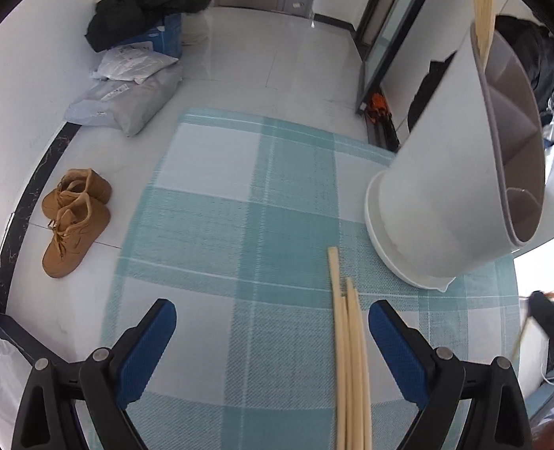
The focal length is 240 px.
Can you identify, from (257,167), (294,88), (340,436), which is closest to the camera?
(340,436)

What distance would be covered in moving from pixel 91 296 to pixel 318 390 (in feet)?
2.041

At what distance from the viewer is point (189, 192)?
0.572 feet

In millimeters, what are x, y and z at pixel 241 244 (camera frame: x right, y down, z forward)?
(-24, 13, 165)

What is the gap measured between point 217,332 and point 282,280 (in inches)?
2.17

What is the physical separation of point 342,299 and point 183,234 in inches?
4.71

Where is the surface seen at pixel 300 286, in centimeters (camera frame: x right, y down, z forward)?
(1.6, 4.2, 16.1)

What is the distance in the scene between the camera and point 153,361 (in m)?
0.076

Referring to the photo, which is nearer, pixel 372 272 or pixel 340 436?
pixel 340 436

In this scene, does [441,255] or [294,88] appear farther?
[294,88]

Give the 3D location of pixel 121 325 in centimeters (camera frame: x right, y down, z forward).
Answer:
(-10.0, 6.3, 12.3)

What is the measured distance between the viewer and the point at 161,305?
9.4 cm

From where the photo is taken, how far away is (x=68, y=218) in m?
0.453

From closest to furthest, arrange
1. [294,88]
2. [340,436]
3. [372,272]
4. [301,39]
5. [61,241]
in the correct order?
1. [340,436]
2. [372,272]
3. [61,241]
4. [294,88]
5. [301,39]

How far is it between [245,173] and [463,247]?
0.165m

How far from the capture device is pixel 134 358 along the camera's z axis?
6.4 cm

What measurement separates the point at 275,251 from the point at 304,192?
0.058 m

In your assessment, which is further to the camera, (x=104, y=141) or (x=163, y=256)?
(x=104, y=141)

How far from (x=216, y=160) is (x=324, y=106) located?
0.898 meters

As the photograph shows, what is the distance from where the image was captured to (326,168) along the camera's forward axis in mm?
212

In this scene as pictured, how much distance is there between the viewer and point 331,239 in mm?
181

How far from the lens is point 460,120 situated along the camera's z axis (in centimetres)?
8.4

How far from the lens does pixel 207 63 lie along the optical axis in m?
0.961
